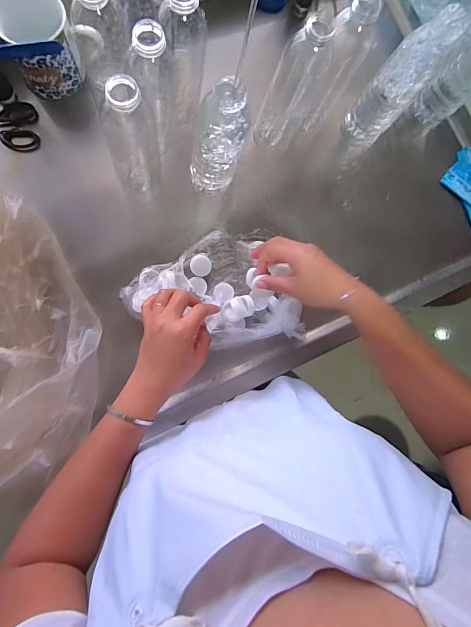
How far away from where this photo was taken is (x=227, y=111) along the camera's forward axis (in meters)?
0.354

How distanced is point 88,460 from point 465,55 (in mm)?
714

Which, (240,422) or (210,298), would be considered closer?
(240,422)

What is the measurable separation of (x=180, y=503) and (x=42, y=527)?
198 millimetres

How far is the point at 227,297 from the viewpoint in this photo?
0.527 metres

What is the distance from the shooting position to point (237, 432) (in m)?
0.355

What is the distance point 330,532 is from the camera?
23.7cm

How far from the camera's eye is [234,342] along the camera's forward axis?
1.728 ft

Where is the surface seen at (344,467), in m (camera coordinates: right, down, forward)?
(0.082, 0.115, 0.282)

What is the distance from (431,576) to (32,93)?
0.686 meters

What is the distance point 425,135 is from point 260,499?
0.638 metres

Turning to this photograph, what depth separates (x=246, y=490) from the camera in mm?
271

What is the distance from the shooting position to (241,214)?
54.7cm

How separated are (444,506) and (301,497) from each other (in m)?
0.094

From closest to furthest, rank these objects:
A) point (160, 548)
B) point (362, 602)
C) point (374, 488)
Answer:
point (362, 602) → point (160, 548) → point (374, 488)

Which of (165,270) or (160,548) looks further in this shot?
(165,270)

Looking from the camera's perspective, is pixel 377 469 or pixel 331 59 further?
pixel 331 59

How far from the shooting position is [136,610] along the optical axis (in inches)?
8.40

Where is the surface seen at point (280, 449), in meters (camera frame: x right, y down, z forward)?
(0.038, 0.114, 0.314)

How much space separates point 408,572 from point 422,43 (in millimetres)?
517

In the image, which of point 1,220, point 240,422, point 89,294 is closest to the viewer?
point 240,422

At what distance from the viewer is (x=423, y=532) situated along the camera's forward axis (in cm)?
23.2

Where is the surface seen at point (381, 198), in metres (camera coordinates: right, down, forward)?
(0.240, -0.192, 0.598)
